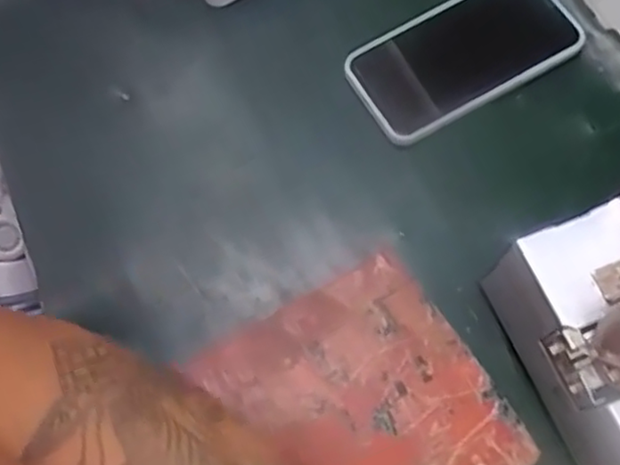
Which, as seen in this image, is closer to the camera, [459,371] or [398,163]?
[459,371]

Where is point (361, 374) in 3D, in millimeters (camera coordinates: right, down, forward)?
(26, 73, 336)

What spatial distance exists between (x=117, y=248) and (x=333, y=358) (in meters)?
0.16

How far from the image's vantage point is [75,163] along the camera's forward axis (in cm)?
42.6

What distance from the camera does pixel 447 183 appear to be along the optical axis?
417 millimetres

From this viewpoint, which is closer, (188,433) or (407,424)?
(188,433)

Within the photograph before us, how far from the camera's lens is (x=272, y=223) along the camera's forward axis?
1.373 ft

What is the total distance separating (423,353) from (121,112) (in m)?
0.25

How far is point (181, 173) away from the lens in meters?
0.43

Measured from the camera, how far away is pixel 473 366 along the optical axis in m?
0.34

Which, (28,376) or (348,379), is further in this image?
(348,379)

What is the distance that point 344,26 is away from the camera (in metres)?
0.44

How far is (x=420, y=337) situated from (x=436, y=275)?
0.06 m

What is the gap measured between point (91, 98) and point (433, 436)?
298 mm

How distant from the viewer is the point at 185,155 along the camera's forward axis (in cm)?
43.0

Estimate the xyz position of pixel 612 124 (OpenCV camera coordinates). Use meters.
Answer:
(0.192, -0.069, 0.433)

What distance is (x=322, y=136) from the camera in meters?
0.43

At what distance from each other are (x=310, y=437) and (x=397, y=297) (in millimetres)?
86

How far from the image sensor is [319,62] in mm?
437

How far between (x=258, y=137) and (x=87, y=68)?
4.89 inches

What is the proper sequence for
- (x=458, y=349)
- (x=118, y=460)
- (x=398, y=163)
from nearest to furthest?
(x=118, y=460)
(x=458, y=349)
(x=398, y=163)

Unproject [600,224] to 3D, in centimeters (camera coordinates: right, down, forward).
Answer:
(13.7, -0.3, 32.0)

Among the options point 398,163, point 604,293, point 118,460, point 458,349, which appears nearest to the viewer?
point 118,460
